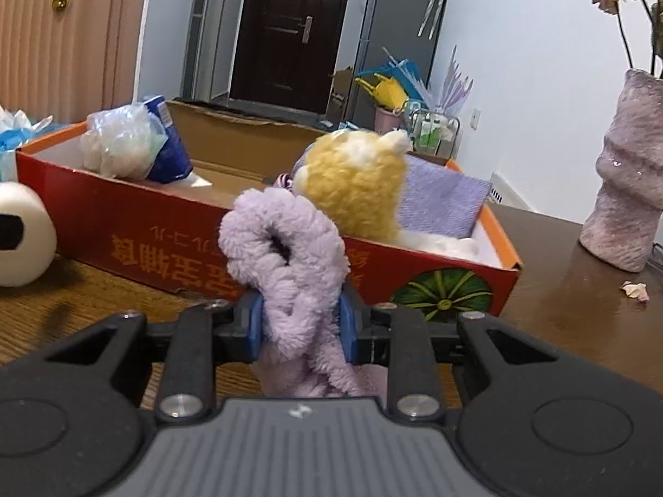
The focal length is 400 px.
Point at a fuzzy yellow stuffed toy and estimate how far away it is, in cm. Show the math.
Position in the image: (355, 176)
Opposite edges: (294, 175), (403, 188)
Span in the image = sqrt((403 - 294)**2 + (188 - 175)**2) = 110 px
Physical span ~ 5.5 cm
Depth = focal length * physical span / span in the image = 400 * 5.5 / 110 = 20.0 cm
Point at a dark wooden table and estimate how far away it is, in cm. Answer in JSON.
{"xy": [599, 322], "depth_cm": 27.4}
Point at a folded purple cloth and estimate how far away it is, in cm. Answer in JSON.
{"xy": [442, 206], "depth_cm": 28.1}
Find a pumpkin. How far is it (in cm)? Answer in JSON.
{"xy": [442, 287], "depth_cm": 20.3}
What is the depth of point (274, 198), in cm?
13.3
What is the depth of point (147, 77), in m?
2.65
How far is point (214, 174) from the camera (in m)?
0.43
